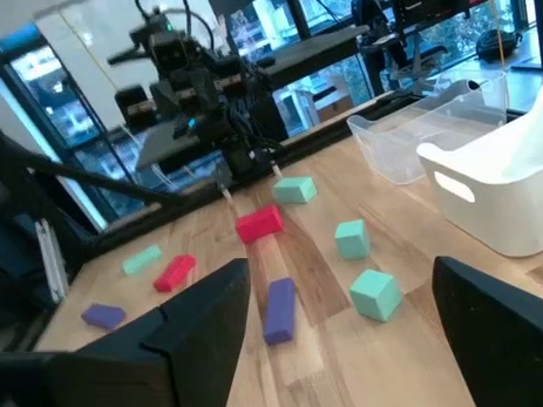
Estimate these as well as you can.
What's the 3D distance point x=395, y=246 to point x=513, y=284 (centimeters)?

Around 12.5cm, point to point.

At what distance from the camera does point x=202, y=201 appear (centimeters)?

About 76.4cm.

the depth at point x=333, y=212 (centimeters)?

It's about 51.6cm away.

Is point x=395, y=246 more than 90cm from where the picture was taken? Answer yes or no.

No

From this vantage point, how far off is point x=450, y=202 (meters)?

It's about 0.358m away.

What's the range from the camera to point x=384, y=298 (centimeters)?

Its depth is about 30.8cm.

